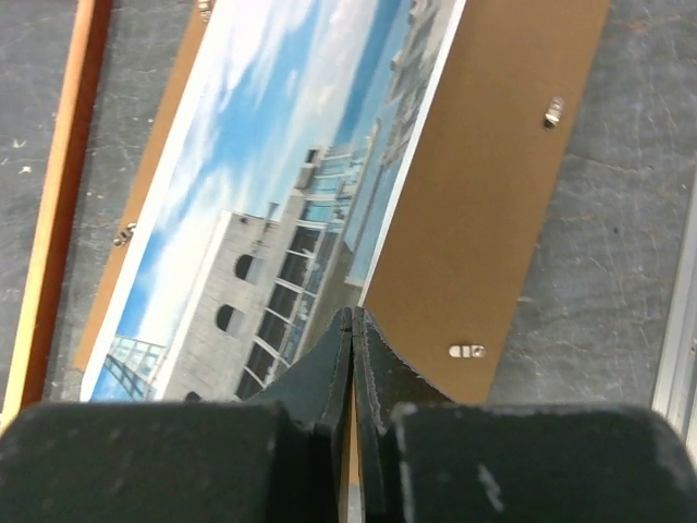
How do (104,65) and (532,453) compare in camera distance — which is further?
(104,65)

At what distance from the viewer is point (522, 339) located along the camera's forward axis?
0.312 metres

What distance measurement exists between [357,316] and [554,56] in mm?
282

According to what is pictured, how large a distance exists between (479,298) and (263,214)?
0.537 feet

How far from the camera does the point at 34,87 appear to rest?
40.2 cm

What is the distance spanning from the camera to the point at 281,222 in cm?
33.4

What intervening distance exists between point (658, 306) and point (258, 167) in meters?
0.289

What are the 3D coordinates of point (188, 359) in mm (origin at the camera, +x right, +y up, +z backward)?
(-117, -71, -345)

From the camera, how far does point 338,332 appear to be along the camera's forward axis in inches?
4.61

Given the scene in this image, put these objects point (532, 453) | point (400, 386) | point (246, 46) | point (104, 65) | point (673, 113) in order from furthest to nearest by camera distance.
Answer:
1. point (104, 65)
2. point (246, 46)
3. point (673, 113)
4. point (400, 386)
5. point (532, 453)

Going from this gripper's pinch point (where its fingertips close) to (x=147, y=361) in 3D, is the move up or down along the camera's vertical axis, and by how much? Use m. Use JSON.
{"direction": "down", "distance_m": 0.057}

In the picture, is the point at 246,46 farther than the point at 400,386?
Yes

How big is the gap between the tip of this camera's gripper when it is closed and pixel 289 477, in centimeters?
11.0

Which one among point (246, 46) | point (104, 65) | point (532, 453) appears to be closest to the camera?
point (532, 453)

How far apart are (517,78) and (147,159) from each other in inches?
11.21

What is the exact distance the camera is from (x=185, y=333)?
0.349m

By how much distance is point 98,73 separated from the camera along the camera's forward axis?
389 mm

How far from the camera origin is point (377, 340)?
111 millimetres

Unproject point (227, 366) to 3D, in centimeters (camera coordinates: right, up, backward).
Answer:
(-8.6, -7.5, -33.5)

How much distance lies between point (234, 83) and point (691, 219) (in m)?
0.334

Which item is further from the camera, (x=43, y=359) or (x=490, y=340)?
(x=43, y=359)

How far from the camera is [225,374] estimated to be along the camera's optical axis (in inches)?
13.15

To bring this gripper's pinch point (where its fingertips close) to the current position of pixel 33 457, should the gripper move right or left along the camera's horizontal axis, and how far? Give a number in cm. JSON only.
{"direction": "left", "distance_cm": 2.3}

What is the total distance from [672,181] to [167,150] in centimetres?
36.2

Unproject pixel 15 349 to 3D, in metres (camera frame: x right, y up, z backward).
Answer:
(-0.254, -0.067, -0.361)

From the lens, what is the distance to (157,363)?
0.352m

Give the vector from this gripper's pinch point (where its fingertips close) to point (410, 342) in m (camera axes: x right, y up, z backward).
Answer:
(0.041, -0.038, -0.173)
